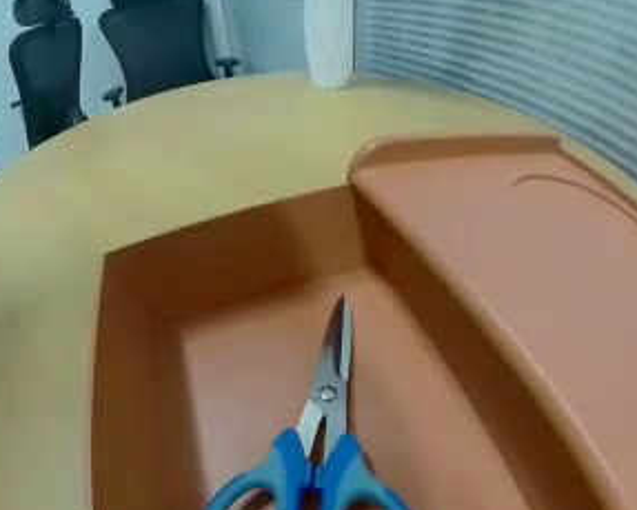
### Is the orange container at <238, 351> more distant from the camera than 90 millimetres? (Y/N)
Y.

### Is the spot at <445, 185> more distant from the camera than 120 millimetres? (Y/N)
Y.

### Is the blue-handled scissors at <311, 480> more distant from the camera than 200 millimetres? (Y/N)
N.

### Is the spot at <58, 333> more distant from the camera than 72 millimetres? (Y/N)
Y.

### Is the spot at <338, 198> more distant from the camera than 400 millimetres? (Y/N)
N.

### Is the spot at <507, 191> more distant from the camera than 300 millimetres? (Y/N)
N.

